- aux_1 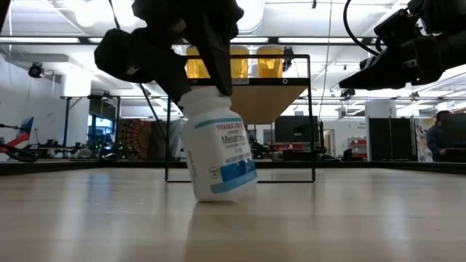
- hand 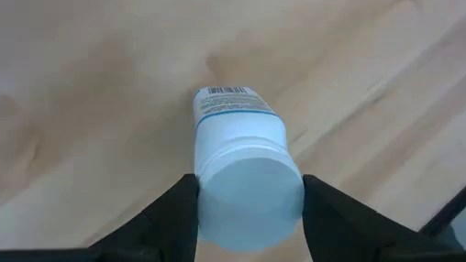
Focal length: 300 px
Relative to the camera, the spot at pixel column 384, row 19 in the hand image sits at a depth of 20.6 centimetres.
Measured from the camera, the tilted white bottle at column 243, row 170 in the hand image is 9.1 centimetres away.
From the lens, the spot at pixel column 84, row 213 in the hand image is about 15.7 centimetres away.
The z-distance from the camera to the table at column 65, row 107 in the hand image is 14.5 centimetres.
